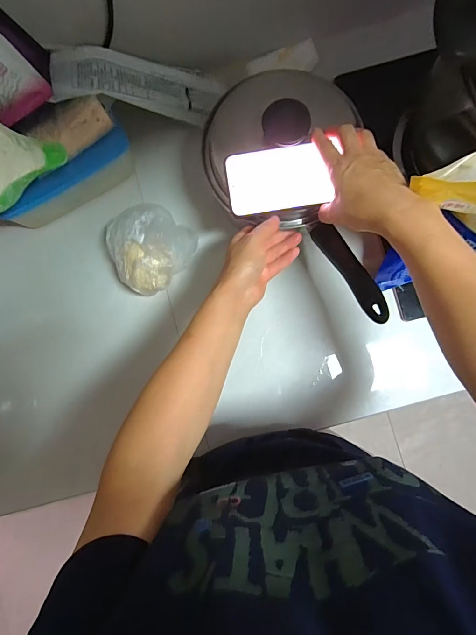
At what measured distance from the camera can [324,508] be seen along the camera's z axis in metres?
0.233

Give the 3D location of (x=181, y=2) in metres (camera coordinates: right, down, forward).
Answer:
(-0.083, -0.457, 0.518)

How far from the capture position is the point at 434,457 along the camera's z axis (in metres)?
1.273

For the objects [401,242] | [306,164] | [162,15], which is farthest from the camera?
[162,15]

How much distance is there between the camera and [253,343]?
1.739 ft

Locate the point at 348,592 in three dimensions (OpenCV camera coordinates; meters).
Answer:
(0.058, 0.145, 0.175)

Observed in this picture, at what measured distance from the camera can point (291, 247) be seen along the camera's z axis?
447 millimetres

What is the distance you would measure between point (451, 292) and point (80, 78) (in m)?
0.506

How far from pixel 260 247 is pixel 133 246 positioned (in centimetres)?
19.8

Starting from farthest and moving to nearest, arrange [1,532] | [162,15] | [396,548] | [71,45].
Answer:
[1,532] > [162,15] > [71,45] > [396,548]

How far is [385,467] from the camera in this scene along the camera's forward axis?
0.262 meters

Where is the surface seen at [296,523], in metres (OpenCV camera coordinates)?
(0.040, 0.141, 0.229)

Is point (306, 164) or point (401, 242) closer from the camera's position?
point (401, 242)

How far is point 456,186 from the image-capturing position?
321 mm

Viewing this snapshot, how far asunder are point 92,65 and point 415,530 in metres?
0.599

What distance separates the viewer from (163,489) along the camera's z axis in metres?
0.281

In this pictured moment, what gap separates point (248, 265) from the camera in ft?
1.230

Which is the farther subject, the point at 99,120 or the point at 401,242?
the point at 99,120

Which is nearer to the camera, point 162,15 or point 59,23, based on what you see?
point 59,23

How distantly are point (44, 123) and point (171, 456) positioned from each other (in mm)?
456

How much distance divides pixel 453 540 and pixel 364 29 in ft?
2.538

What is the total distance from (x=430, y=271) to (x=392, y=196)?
0.266 feet

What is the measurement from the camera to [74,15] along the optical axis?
0.452 meters
